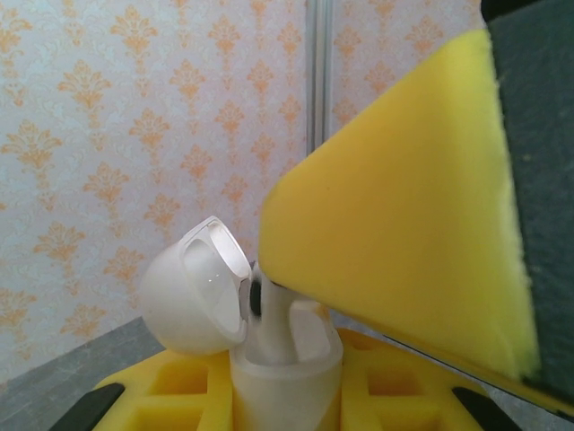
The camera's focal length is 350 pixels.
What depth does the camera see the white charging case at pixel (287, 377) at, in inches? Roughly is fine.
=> 2 inches
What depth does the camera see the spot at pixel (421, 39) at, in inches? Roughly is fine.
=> 22 inches
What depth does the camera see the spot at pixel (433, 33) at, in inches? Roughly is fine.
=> 21 inches
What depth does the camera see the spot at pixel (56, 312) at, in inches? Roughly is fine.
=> 18 inches
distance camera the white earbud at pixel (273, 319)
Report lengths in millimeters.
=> 64 millimeters
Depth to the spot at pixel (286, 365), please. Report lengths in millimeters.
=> 64 millimeters
